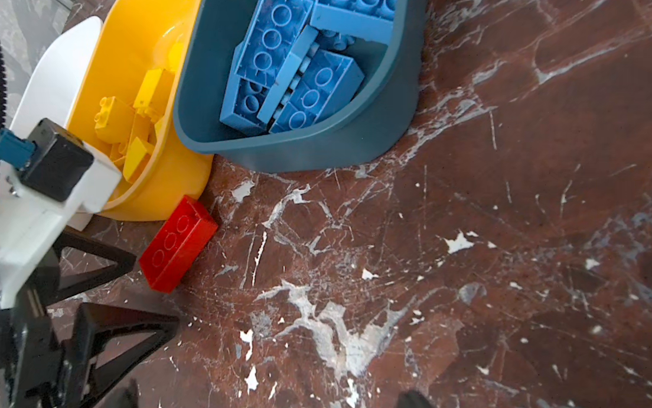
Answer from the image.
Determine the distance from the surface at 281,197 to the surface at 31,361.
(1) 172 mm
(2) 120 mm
1
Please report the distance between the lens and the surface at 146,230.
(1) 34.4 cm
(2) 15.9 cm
1
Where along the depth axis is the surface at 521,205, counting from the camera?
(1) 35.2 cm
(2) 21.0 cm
2
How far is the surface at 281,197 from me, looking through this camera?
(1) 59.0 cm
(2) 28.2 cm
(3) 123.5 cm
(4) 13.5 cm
2
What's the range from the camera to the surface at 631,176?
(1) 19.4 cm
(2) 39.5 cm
1
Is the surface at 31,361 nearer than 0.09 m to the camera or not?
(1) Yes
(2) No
2
